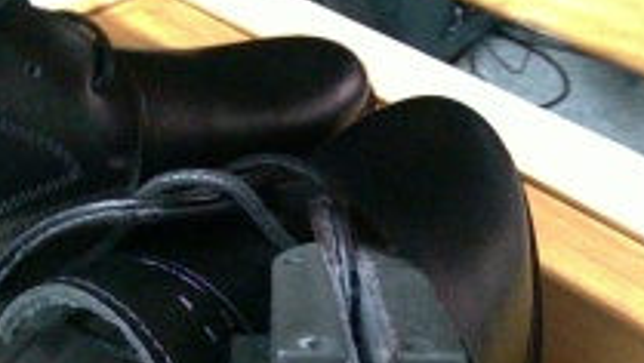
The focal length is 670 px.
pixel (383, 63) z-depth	38.1 centimetres
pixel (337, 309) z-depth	8.9 centimetres
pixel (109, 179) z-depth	19.5 centimetres
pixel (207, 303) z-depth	11.7 centimetres
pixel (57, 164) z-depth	17.9 centimetres
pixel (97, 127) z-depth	19.0 centimetres
